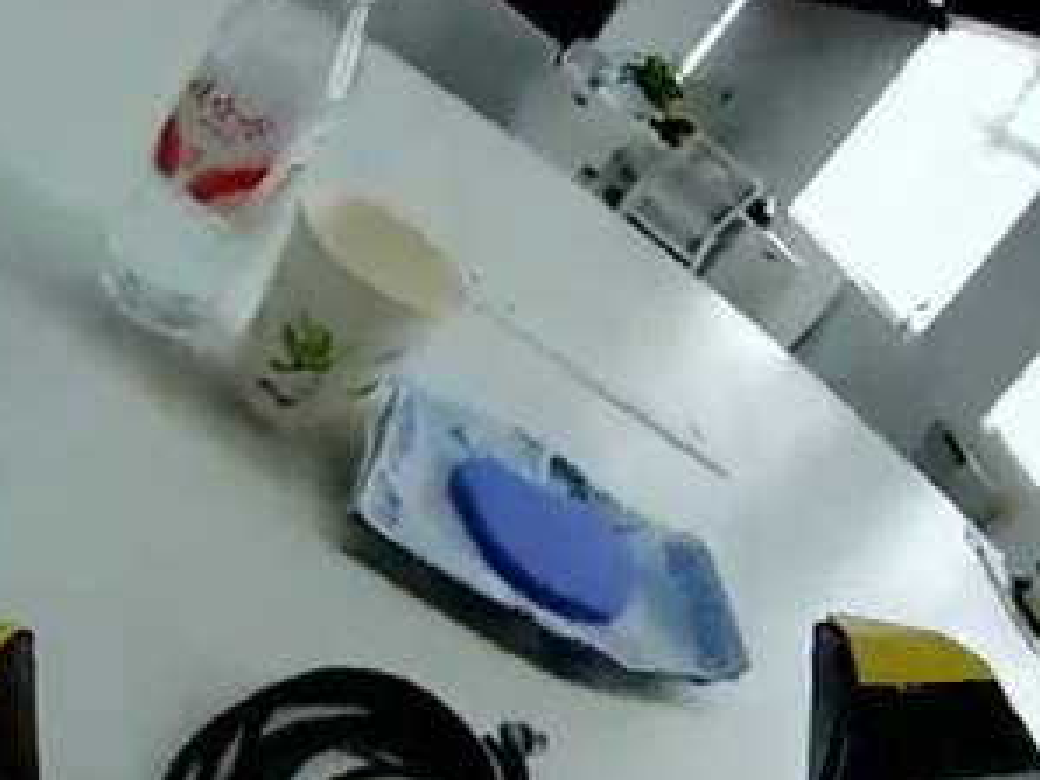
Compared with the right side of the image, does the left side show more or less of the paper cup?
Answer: More
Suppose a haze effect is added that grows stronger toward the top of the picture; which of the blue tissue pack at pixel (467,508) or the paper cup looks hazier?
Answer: The paper cup
